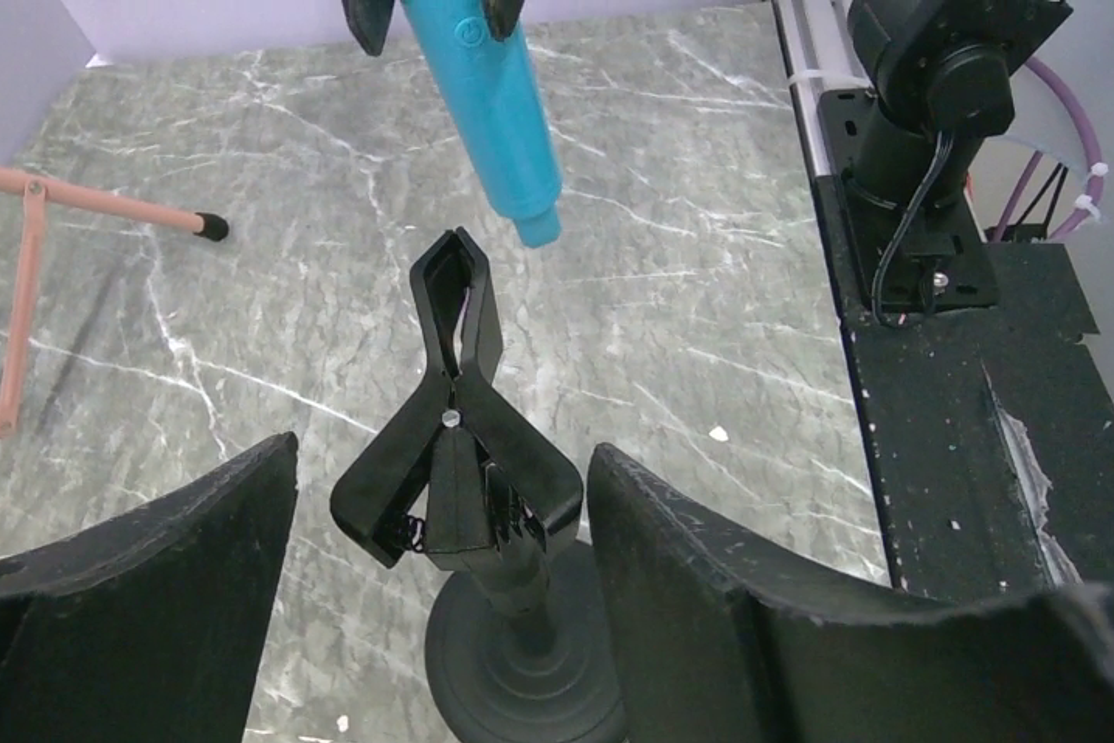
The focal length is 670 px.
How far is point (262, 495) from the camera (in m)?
0.121
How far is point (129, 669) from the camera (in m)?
0.075
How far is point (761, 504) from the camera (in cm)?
34.3
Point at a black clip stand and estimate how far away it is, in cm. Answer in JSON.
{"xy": [517, 647], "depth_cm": 30.9}
